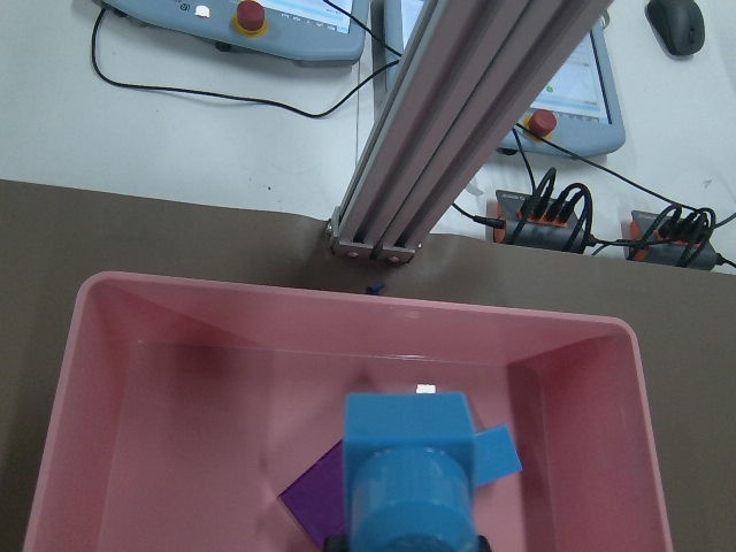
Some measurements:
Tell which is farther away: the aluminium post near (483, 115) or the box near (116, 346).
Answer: box
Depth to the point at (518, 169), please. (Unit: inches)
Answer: 25.0
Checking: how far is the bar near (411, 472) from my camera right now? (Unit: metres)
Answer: 0.131
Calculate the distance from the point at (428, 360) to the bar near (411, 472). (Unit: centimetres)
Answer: 27.7
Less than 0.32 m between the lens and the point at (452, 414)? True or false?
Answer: True.
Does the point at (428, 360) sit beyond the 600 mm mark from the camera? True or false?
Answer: False.
